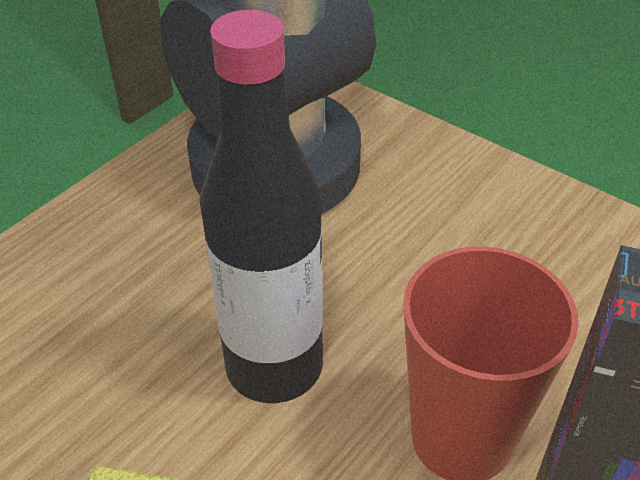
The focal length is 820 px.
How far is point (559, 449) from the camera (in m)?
0.361
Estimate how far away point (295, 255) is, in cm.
39.9
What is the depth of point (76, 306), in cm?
53.5
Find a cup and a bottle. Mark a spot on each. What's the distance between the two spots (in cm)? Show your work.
Cup: at (481, 334), depth: about 44.6 cm
Bottle: at (262, 219), depth: about 37.9 cm
Gap in the image plane: about 12.9 cm
Depth gap = 44.6 - 37.9 = 6.7 cm
Total distance = sqrt(gap in the image plane^2 + depth gap^2) = sqrt(12.9^2 + 6.7^2) = 14.5 cm
